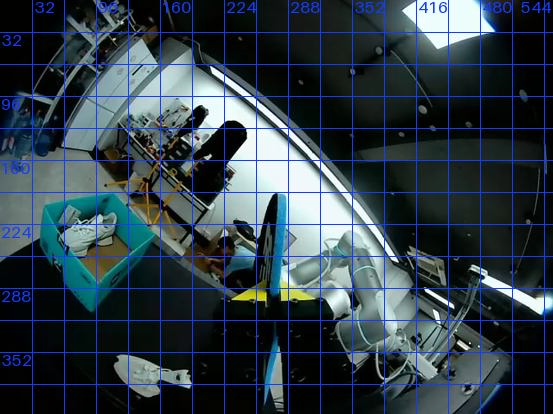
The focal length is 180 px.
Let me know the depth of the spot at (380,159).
2.34 meters
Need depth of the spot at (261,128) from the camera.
3.10 meters
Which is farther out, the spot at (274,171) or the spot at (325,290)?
The spot at (274,171)
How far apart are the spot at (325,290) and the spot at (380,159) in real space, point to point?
2.63 meters
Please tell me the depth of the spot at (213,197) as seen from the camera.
2.65 meters
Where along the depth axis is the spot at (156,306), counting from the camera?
0.50 meters
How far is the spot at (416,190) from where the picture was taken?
2.58 meters
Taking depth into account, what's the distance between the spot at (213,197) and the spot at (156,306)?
2.28 meters
